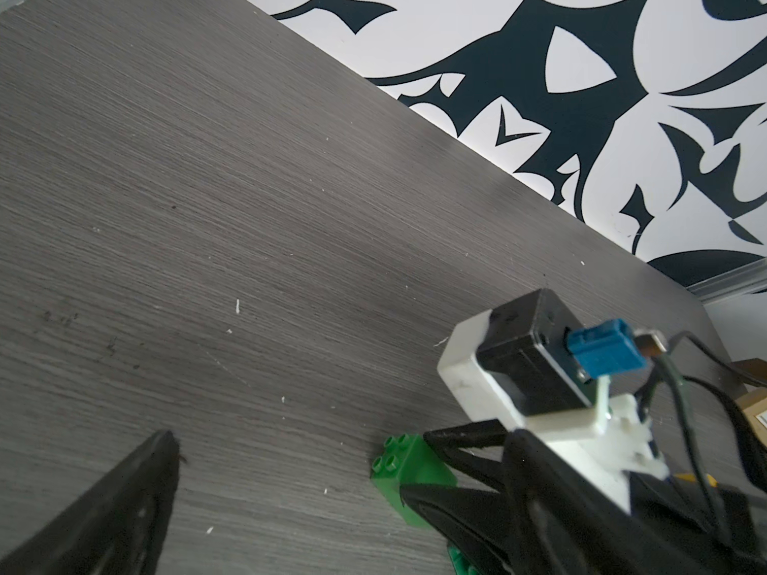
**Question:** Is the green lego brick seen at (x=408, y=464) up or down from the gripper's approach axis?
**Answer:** down

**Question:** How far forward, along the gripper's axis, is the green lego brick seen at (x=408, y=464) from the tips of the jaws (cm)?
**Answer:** 7.2

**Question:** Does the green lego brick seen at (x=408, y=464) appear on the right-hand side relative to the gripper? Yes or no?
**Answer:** Yes.

